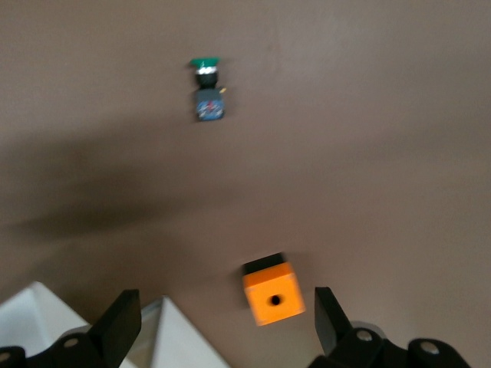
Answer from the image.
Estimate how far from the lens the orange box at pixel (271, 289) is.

About 448 millimeters

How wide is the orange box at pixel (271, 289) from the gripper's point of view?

About 78 millimeters

